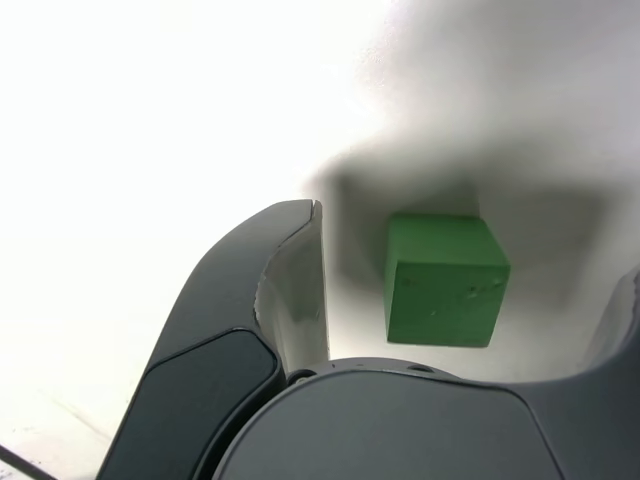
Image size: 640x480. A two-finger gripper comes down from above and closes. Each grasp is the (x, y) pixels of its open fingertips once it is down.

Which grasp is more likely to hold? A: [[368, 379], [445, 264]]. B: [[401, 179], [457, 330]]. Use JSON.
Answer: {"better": "B", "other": "finger_hits_object"}

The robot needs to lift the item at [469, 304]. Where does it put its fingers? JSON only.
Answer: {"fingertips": [[342, 246], [537, 231]]}

